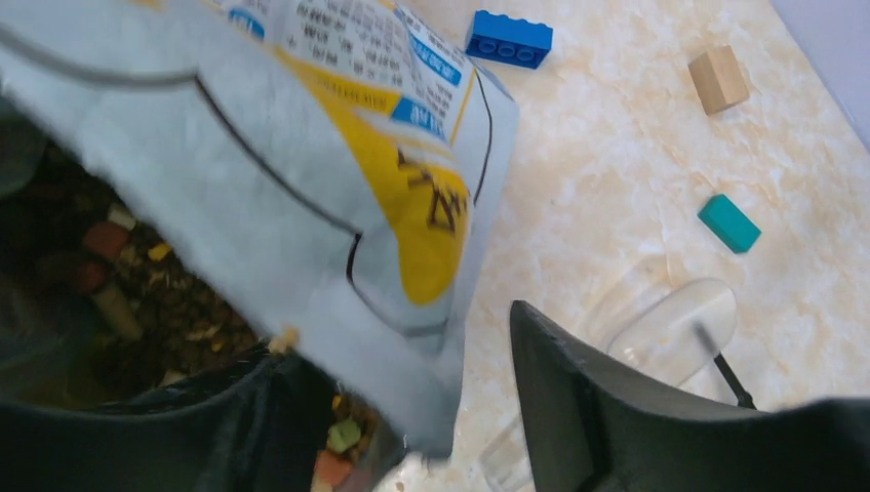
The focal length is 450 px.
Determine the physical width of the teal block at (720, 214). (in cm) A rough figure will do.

About 3 centimetres, judging by the image.

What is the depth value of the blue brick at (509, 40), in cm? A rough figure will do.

Its depth is about 34 centimetres.

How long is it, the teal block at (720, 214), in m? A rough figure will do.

Estimated 0.05 metres.

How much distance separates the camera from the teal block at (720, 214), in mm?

378 millimetres.

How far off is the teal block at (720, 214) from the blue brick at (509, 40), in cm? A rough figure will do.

The distance is about 23 centimetres.

